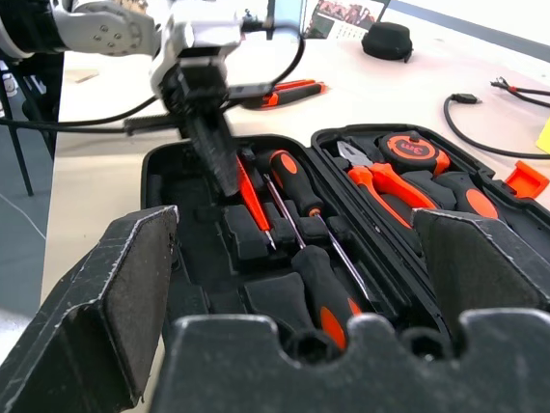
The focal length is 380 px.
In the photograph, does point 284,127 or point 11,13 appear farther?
point 284,127

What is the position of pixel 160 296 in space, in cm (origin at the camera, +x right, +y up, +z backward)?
(-2.6, -2.0, -8.6)

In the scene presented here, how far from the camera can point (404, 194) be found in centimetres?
30.5

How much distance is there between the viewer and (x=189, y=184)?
1.022 ft

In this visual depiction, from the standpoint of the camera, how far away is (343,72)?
0.623m

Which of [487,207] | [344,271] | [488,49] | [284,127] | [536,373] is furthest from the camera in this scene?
[488,49]

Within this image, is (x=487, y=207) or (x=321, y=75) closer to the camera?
(x=487, y=207)

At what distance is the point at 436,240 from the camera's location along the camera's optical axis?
9.2 centimetres

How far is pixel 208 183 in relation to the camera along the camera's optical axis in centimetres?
31.4

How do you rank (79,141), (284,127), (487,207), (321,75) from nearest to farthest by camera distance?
(487,207)
(79,141)
(284,127)
(321,75)

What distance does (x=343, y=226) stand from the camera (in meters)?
0.270

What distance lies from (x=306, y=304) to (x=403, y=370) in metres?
0.176

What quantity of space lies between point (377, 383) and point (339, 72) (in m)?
0.631

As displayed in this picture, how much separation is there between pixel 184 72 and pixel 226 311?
15.8 cm

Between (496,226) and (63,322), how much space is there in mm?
78

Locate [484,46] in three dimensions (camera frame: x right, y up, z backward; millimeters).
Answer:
(477, 364, -865)

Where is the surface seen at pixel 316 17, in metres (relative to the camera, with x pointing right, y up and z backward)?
(0.124, 0.570, -1.147)

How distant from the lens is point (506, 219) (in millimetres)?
290

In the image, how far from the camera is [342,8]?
41.26 inches

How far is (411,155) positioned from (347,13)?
2.746 ft

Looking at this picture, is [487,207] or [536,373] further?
[487,207]

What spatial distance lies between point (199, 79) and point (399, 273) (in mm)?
182

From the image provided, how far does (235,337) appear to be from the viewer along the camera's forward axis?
5.0 cm
